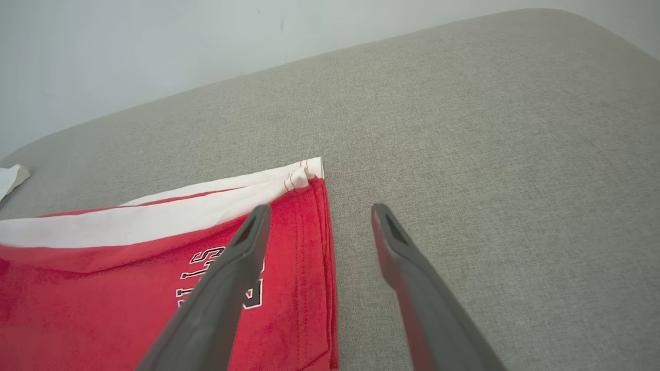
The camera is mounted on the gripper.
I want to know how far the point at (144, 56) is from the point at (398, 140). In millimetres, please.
Looks like 550 mm.

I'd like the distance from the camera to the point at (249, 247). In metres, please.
The camera is 0.082 m from the point at (249, 247).

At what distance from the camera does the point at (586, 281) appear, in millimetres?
I'd estimate 135 mm.

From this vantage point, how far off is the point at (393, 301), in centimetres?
Around 14.9 cm.

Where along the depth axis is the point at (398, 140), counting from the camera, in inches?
8.4 in.

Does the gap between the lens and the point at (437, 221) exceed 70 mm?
Yes

